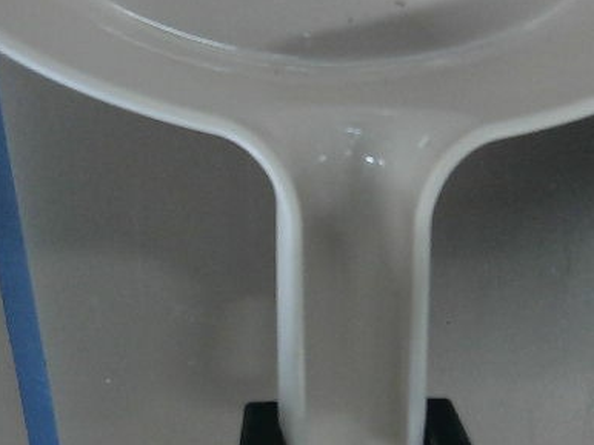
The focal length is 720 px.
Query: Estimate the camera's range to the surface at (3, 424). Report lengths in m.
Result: Depth: 0.237 metres.
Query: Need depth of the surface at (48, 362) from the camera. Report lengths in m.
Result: About 0.232 metres.
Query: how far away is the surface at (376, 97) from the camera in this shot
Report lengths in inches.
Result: About 6.6 inches from the camera.
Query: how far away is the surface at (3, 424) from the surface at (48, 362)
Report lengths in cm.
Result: 2.8 centimetres or so.
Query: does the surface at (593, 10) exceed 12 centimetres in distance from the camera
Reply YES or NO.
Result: YES
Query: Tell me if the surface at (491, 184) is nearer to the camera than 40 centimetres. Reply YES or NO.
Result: YES
